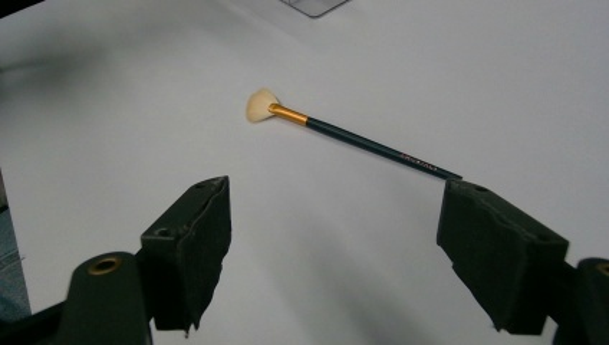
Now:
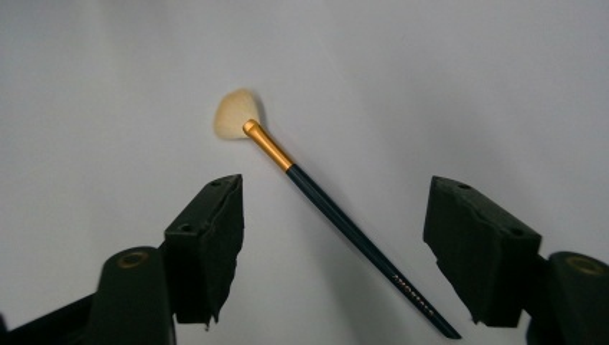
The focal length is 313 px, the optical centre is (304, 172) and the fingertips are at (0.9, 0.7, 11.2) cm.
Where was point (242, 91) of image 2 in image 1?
[263, 90]
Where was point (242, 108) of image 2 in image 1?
[264, 99]
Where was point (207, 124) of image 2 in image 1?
[241, 115]
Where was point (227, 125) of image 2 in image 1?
[256, 112]
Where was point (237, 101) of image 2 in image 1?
[260, 96]
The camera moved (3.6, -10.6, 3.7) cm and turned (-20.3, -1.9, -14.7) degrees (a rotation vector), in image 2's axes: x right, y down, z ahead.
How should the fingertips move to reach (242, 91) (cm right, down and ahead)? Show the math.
Match in image 1: (263, 90)
Lens distortion: small
With the camera's turn undone = (263, 90) rotated by (20.3, 1.9, 14.7) degrees = (309, -54)
Parallax in y = -54 - 91 = -145 px
Pixels from centre = -54 - 172 = -226 px
Depth = (focal length * move down - pixels from centre * move ahead) / parallax = (313 * (-10.6) - (-226) * 3.7) / (-145) = (-3317.8 - (-836.2)) / (-145) = -2481.6 / (-145) = 17.1 cm
Right of the camera = (x - centre x) * depth / focal length = (242 - 304) * 17.1 / 313 = -3.4 cm
Down from the camera = (y - centre y) * depth / focal length = (91 - 172) * 17.1 / 313 = -4.4 cm
From the fingertips = (right, down, depth) - fingertips = (-3.4, -4.4, 17.1) - (0.9, 0.7, 11.2) = (-4.3, -5.1, 5.9) cm
Between the fingers? no
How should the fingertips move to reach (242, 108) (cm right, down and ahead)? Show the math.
Match in image 1: (264, 99)
Lens distortion: small
With the camera's turn undone = (264, 99) rotated by (20.3, 1.9, 14.7) degrees = (308, -41)
Parallax in y = -41 - 108 = -149 px
Pixels from centre = -41 - 172 = -213 px
Depth = (focal length * move down - pixels from centre * move ahead) / parallax = (313 * (-10.6) - (-213) * 3.7) / (-149) = (-3317.8 - (-788.1)) / (-149) = -2529.7 / (-149) = 17.0 cm
Right of the camera = (x - centre x) * depth / focal length = (242 - 304) * 17.0 / 313 = -3.4 cm
Down from the camera = (y - centre y) * depth / focal length = (108 - 172) * 17.0 / 313 = -3.5 cm
From the fingertips = (right, down, depth) - fingertips = (-3.4, -3.5, 17.0) - (0.9, 0.7, 11.2) = (-4.3, -4.2, 5.8) cm
Between the fingers? no
